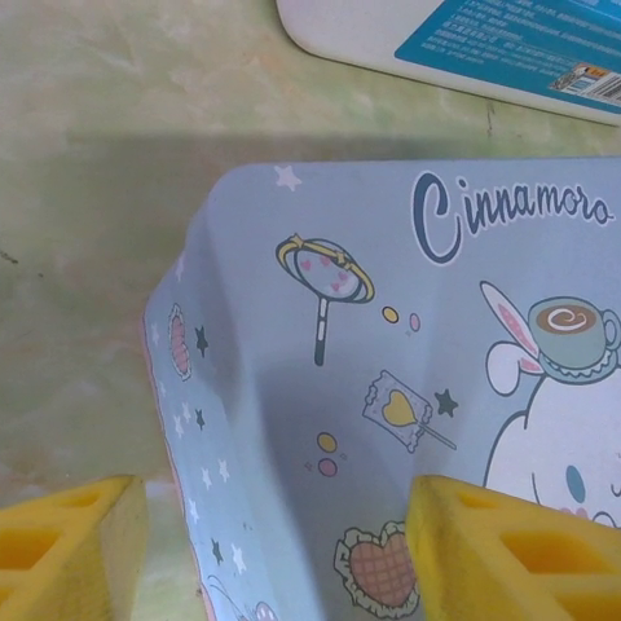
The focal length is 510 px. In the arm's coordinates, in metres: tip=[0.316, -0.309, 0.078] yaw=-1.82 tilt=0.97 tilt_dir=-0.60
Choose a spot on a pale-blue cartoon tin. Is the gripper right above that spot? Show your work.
Pale-blue cartoon tin: pixel (478, 337)
Where the gripper would land: (276, 469)
Error right in the picture ≈ 0.046 m
Error up in the picture ≈ 0.030 m
Picture right, in the arm's axes = (cos(yaw), sin(yaw)) = (cos(-1.82), sin(-1.82)) = (-0.247, -0.969)
Picture up, in the arm's axes = (-sin(yaw), cos(yaw)) = (0.969, -0.247)
Move = error right × picture right + error up × picture up = 0.046 × (-0.247, -0.969) + 0.030 × (0.969, -0.247) = (0.018, -0.052) m
Target = tip + move = (0.316, -0.309) + (0.018, -0.052) = (0.334, -0.361) m
Length of the move = √(0.018² + (-0.052)²) = 0.055 m
Lined up (within 0.02 m)? 0.055 ≥ 0.02, so no
